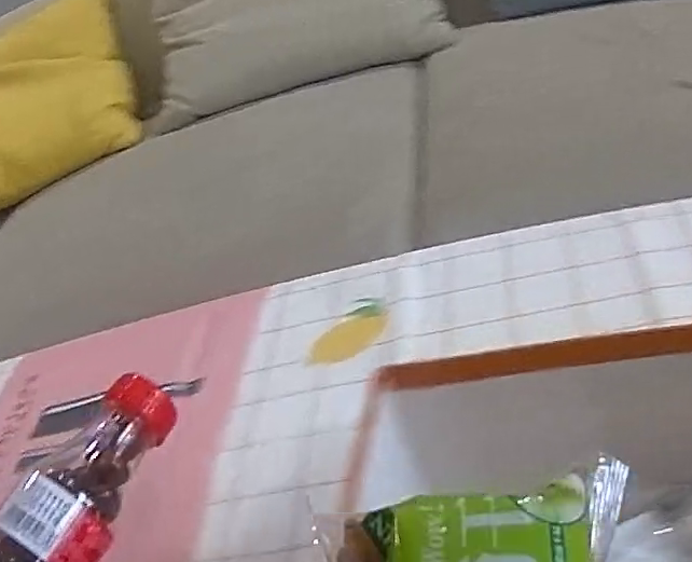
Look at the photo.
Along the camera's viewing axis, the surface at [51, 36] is 1.29m out.
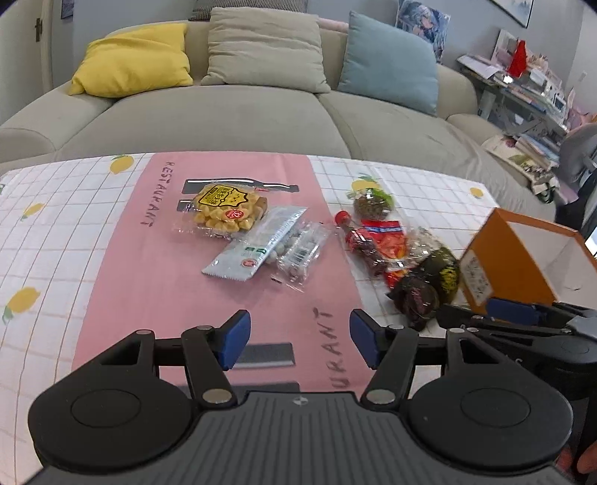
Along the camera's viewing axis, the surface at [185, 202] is 0.36m out.
